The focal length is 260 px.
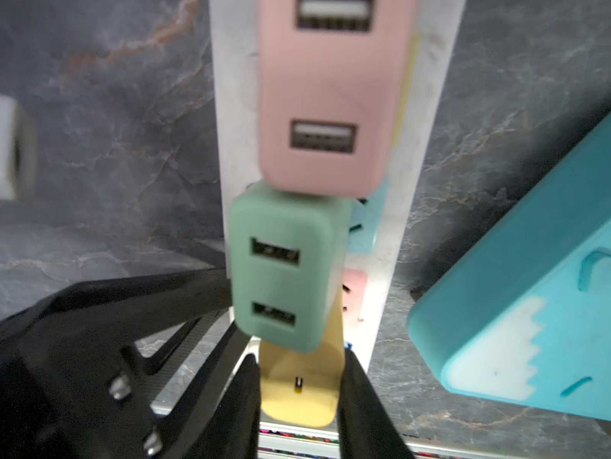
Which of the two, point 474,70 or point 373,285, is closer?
point 474,70

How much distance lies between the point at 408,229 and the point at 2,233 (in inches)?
9.80

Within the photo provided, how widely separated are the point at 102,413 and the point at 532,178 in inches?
7.57

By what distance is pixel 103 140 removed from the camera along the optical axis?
0.127 metres

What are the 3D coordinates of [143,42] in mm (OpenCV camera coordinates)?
(-72, -77, 109)

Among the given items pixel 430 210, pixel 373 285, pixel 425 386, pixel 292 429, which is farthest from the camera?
pixel 292 429

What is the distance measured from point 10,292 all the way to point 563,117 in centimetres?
34.2

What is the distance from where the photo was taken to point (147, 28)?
0.350 ft

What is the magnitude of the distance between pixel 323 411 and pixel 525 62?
0.147 meters

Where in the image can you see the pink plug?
(331, 87)

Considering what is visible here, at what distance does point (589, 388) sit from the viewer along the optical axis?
12.5 centimetres

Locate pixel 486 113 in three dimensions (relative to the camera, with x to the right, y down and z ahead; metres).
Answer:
(0.079, -0.047, 0.115)

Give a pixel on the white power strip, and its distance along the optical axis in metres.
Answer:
(422, 119), 0.118 metres

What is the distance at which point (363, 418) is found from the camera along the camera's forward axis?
0.228ft

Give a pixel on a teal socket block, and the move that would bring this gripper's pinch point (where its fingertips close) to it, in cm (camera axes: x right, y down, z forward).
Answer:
(546, 286), offset (9.2, -2.9, 0.3)

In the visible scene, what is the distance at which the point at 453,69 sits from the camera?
0.109 meters

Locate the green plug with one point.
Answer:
(284,274)

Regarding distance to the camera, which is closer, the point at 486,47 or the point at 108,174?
the point at 486,47

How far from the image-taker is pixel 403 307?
16.2cm

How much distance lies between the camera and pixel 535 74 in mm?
108

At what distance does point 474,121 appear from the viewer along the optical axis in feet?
0.383
